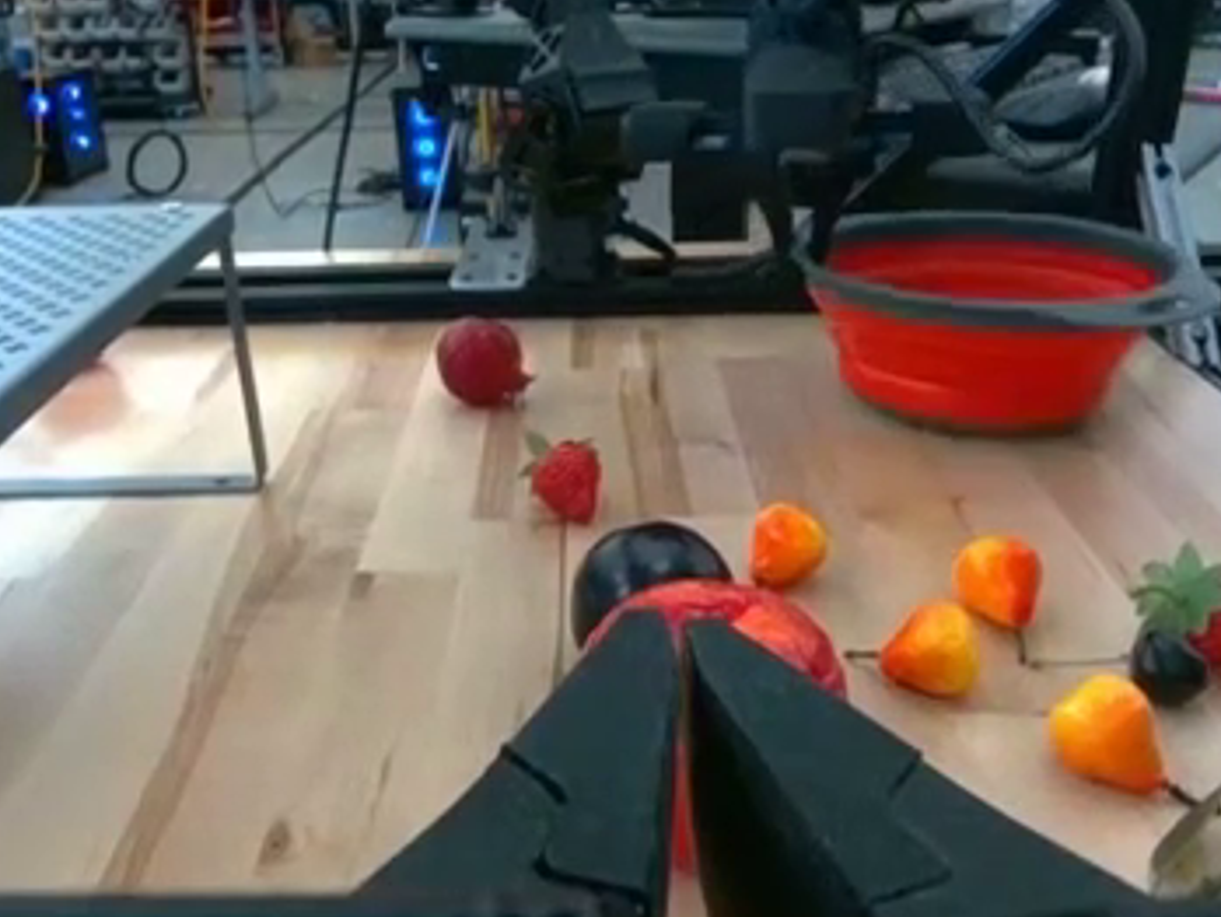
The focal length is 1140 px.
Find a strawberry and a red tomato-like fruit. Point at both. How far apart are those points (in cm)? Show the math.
Strawberry: pixel (1194, 607), depth ≈ 42.7 cm
Red tomato-like fruit: pixel (477, 348), depth ≈ 65.2 cm
Difference across the image ≈ 31.5 cm
Depth difference = 65.2 - 42.7 = 22.5 cm
Total distance = √(difference across the image² + depth difference²) = √(31.5² + 22.5²) = 38.7 cm
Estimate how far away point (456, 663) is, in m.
0.450
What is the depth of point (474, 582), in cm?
49.6
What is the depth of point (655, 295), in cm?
79.1
